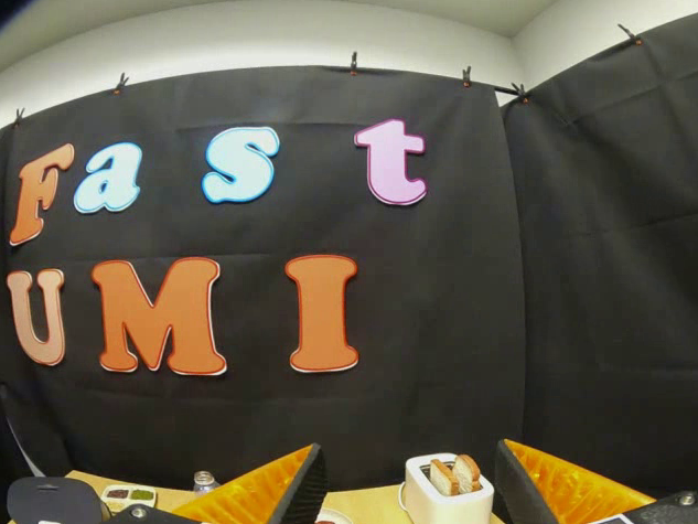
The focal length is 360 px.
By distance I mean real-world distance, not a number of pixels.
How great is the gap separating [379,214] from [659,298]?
26.84 inches

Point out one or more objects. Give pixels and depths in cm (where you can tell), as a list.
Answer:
- small jar (204,483): 50.4 cm
- white toaster (448,513): 43.2 cm
- small sectioned dish (128,494)
- closed dark rice cooker (51,508)

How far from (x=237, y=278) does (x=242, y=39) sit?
924 millimetres

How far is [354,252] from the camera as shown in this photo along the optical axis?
2.755 ft

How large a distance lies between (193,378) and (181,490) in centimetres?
37.9

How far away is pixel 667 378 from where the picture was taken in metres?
0.458

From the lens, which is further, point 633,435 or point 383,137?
point 383,137

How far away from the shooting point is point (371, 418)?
79.3 centimetres

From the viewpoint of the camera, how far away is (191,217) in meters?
0.799

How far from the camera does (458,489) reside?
0.463 metres

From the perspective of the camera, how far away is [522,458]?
0.112 meters

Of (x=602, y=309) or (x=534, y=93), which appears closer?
(x=602, y=309)

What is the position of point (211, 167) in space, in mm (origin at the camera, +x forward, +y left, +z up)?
(822, 351, 272)

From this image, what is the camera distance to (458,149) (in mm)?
923

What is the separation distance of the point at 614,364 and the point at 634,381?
0.069 metres

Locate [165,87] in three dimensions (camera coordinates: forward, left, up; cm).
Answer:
(83.5, 56.6, 59.2)

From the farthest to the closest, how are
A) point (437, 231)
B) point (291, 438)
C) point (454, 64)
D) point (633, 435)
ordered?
point (454, 64), point (437, 231), point (291, 438), point (633, 435)

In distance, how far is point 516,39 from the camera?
5.149 ft
